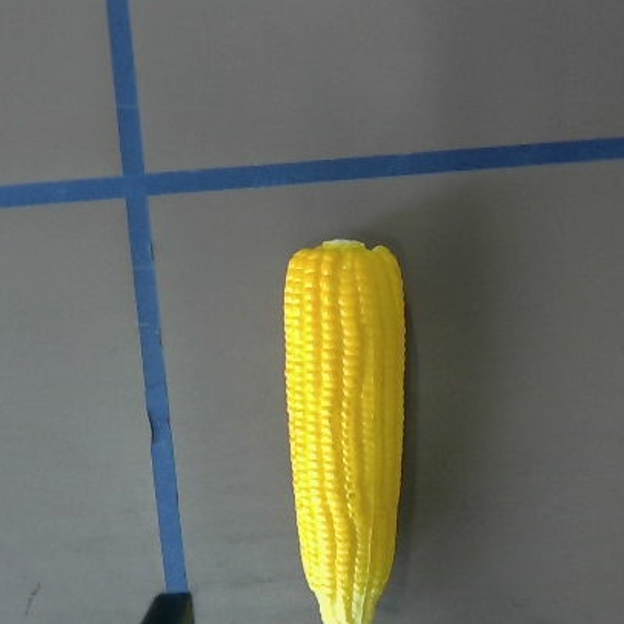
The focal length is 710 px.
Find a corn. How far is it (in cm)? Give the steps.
Location: (343, 294)
Endpoints: (291, 448), (400, 448)
Apparent span = 400 - 291 = 109 px
Real span ≈ 4.6 cm
Distance = focal length × real span / apparent span = 710 × 4.6 / 109 = 30.0 cm
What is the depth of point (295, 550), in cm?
34.3
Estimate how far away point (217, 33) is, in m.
0.316
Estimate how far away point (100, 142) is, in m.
0.320
